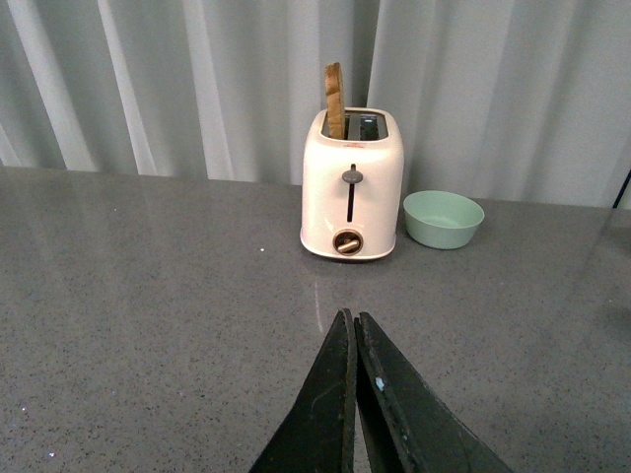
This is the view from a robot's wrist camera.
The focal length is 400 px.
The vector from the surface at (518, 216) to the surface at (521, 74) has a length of 0.234 metres.
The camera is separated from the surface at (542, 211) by 0.706 metres.
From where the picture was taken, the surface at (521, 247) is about 0.597 metres away.
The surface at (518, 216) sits 0.685 metres from the camera.
